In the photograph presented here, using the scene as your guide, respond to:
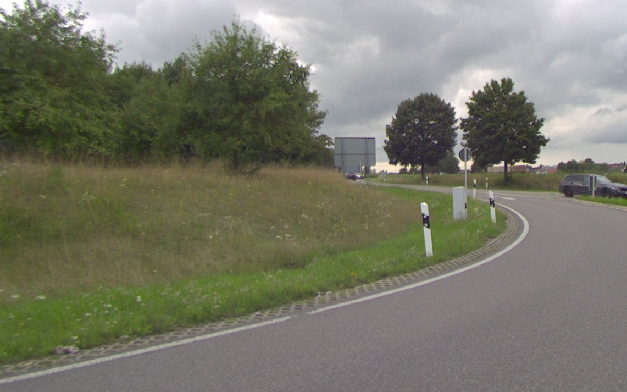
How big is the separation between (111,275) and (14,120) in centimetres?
1112

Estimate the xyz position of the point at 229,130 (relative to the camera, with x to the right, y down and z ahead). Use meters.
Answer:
(-3.33, -2.61, 22.60)

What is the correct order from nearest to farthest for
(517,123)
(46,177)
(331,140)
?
(46,177) < (331,140) < (517,123)

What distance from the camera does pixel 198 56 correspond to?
76.3ft

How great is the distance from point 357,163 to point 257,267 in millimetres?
32997

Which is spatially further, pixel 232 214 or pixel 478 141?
pixel 478 141

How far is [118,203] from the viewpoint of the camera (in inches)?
505

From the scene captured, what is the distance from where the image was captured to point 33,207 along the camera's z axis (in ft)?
36.7

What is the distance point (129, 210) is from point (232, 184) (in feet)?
17.6

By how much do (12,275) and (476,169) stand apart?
2458 inches

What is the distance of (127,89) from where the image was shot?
43445mm

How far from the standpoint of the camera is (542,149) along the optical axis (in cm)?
5158

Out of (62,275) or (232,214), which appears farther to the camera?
(232,214)

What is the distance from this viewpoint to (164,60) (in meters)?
51.9

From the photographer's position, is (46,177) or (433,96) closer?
(46,177)

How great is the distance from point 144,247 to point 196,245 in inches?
39.6

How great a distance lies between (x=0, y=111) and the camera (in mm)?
17684

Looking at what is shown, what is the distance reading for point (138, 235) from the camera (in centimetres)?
1194

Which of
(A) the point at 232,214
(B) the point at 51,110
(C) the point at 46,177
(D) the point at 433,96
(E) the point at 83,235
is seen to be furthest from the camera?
(D) the point at 433,96

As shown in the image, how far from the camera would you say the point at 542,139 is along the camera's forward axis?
5198 centimetres

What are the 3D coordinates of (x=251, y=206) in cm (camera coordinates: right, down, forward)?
(-171, 29, 1560)

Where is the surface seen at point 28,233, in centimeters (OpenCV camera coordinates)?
(-517, 65, 1060)

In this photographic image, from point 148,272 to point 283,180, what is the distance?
11.2m
